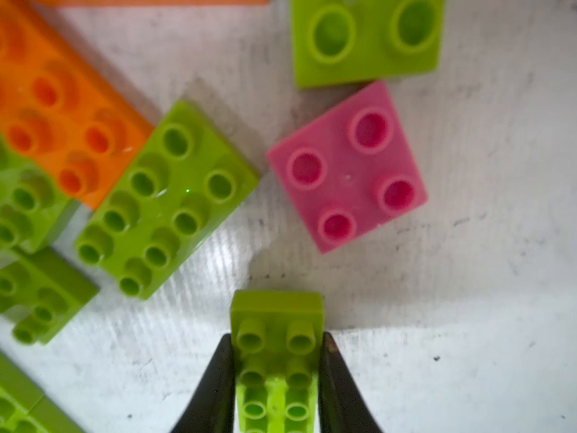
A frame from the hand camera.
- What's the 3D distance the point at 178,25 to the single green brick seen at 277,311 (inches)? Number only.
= 3.5
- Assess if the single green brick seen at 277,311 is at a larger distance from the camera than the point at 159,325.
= no
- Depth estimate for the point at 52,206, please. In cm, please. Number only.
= 7.7
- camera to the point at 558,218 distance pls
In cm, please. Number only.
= 9.5
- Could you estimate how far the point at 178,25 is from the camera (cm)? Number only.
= 6.6
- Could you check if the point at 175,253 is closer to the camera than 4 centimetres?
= no
